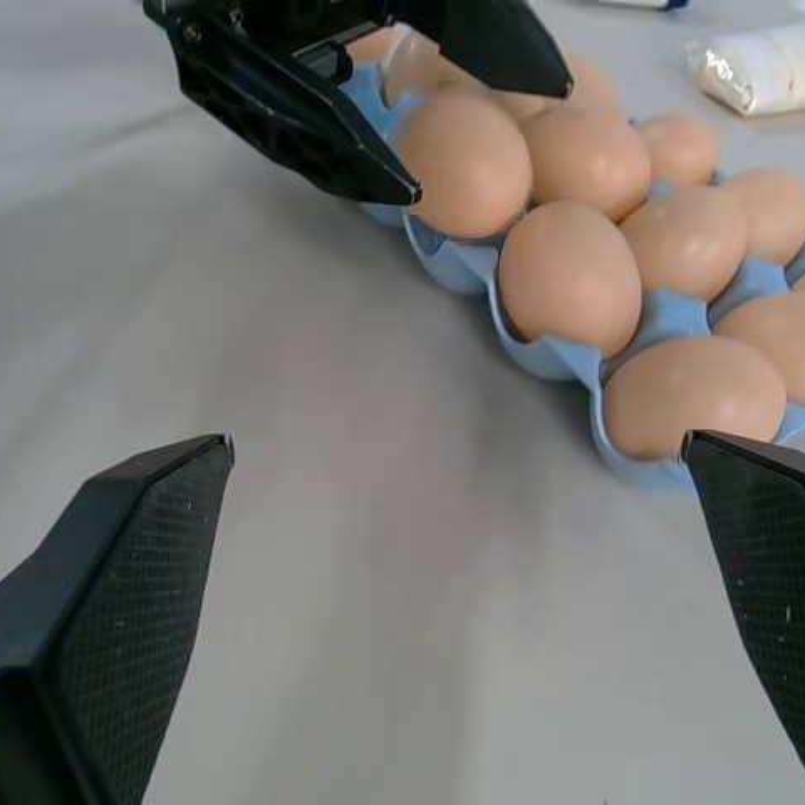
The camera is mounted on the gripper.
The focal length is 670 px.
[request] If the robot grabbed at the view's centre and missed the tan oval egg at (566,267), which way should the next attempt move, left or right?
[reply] right
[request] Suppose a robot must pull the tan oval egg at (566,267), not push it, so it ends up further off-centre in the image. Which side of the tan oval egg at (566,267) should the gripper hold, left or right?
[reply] right
